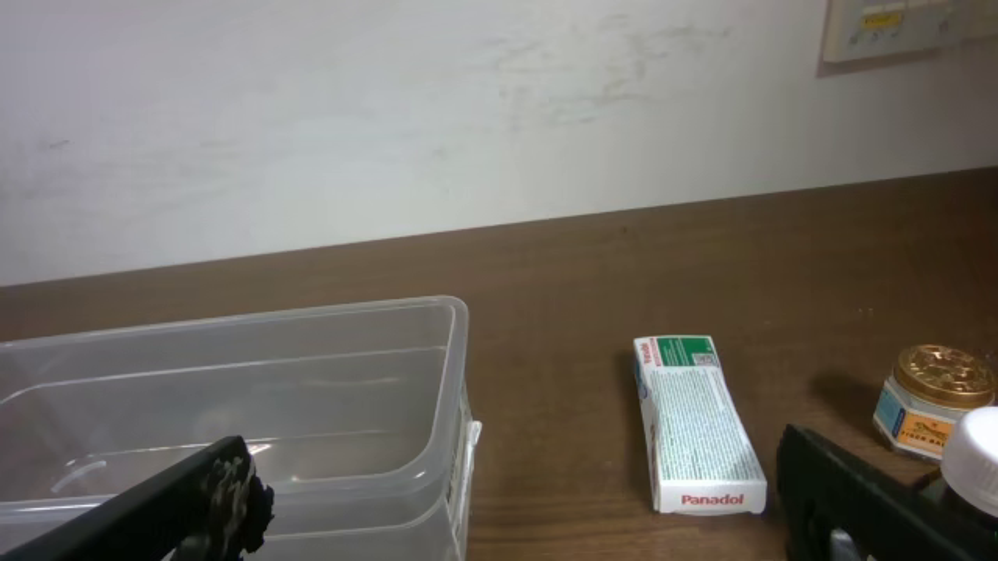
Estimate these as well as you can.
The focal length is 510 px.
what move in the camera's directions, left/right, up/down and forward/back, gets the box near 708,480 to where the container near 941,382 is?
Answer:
Right: 4.6 inches, up: 1.9 inches, forward: 0.1 inches
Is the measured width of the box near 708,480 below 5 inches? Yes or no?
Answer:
Yes
